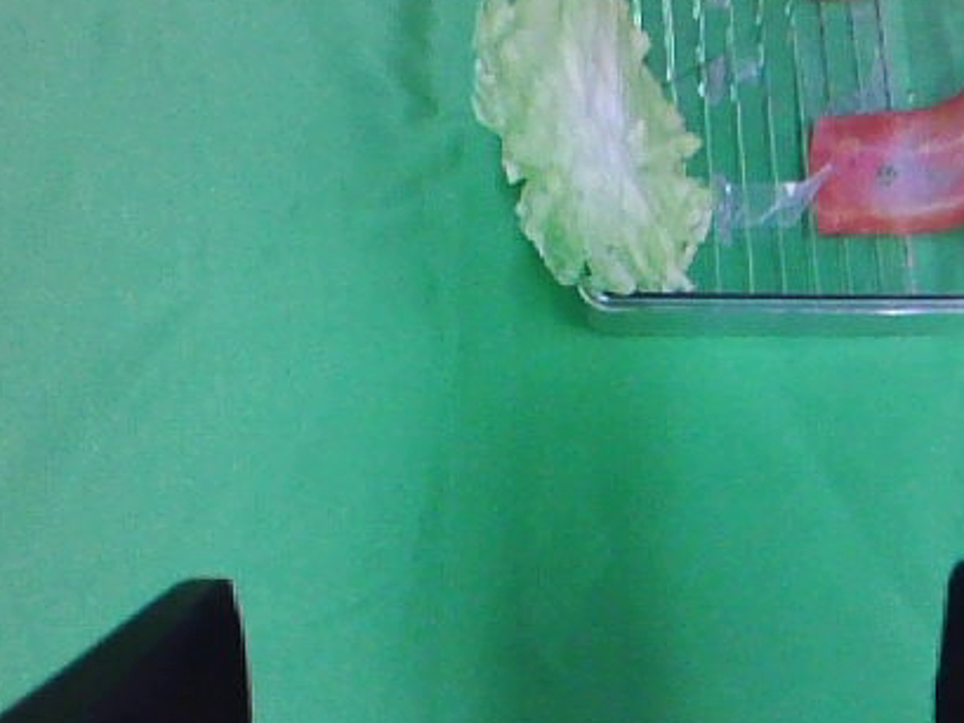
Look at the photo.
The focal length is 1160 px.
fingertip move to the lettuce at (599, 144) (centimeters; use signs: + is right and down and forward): +1, -1, +23
